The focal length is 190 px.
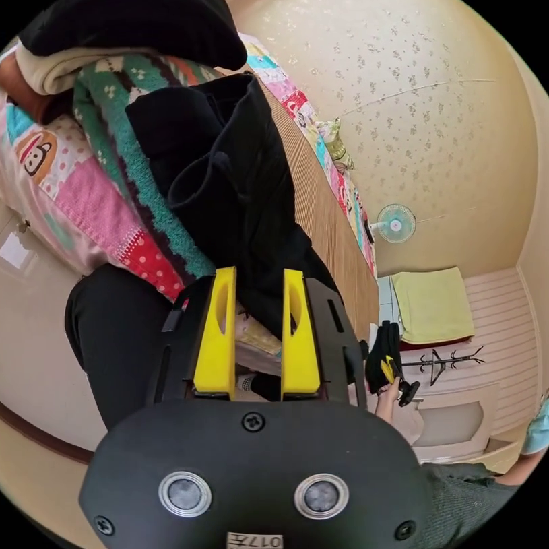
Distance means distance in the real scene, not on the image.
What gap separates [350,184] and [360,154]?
30.1cm

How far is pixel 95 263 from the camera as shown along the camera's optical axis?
198 mm

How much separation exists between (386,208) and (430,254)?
113.4 centimetres

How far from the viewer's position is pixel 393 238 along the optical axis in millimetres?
1681

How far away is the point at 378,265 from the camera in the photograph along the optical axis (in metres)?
2.490

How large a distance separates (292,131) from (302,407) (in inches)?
37.64

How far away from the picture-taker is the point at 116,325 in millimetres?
180

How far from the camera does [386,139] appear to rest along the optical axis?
124.5cm

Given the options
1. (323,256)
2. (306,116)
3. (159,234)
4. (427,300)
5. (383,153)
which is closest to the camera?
(159,234)

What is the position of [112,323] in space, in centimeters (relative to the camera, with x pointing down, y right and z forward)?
(6.2, -19.9, 17.7)

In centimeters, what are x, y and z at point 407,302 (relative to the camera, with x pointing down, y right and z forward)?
(36.0, 176.2, 215.5)

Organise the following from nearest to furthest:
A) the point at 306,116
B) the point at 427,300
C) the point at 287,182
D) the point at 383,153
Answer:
the point at 287,182 → the point at 306,116 → the point at 383,153 → the point at 427,300

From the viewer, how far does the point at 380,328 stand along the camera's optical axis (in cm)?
115.9

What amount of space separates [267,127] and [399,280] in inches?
112.00

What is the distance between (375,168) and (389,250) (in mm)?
1145

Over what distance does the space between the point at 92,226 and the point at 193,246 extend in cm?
14.6

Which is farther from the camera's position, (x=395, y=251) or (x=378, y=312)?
(x=395, y=251)

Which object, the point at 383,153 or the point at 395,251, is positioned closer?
the point at 383,153

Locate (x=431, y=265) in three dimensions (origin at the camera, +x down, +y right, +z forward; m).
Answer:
(-0.130, 2.233, 2.180)

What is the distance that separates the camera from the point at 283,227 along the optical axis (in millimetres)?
301

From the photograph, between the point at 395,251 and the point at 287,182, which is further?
the point at 395,251

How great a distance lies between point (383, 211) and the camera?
1665 mm

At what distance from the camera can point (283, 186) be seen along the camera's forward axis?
0.816ft
